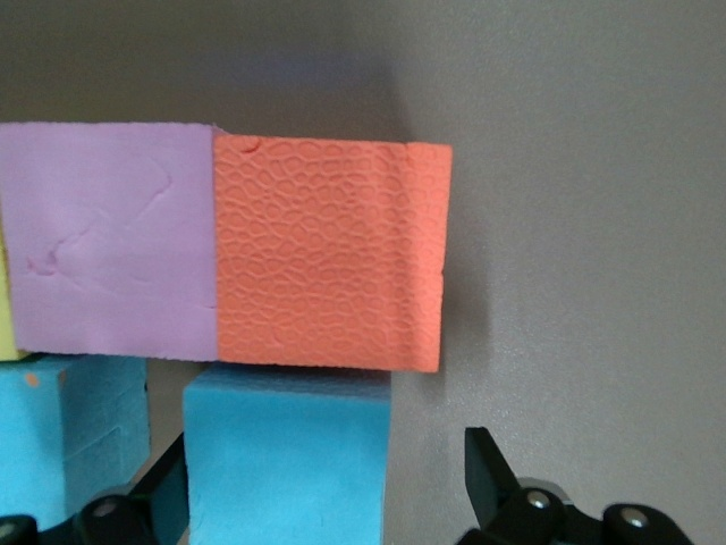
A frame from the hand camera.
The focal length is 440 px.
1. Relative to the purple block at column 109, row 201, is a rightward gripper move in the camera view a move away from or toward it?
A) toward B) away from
B
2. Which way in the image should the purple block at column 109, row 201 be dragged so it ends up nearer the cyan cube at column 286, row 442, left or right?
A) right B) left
A
